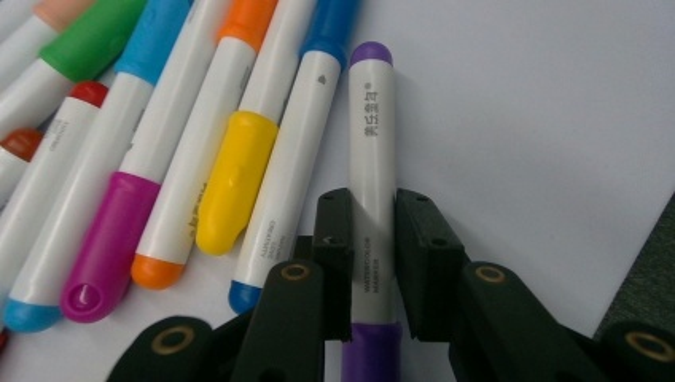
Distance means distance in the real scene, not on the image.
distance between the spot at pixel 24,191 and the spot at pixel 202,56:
7.5 centimetres
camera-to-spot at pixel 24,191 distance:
11.4 centimetres
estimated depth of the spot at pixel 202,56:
12.6 centimetres
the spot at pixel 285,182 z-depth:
11.2 centimetres
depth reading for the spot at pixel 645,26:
13.1 centimetres
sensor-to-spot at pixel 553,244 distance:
11.4 centimetres
